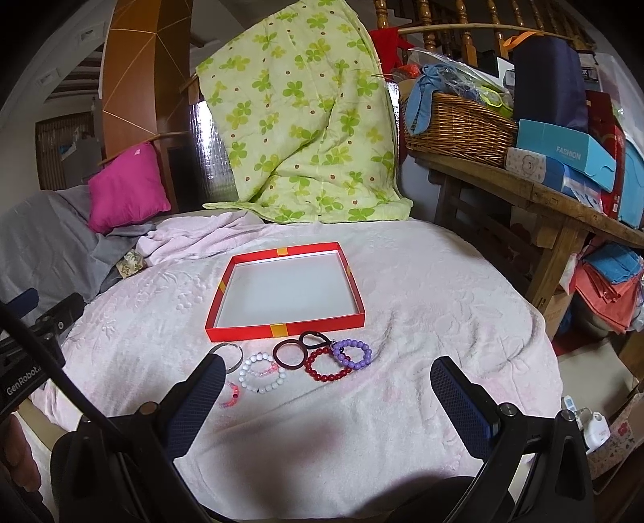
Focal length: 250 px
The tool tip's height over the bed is 19.1 centimetres.
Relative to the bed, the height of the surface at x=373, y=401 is 0.0 centimetres.
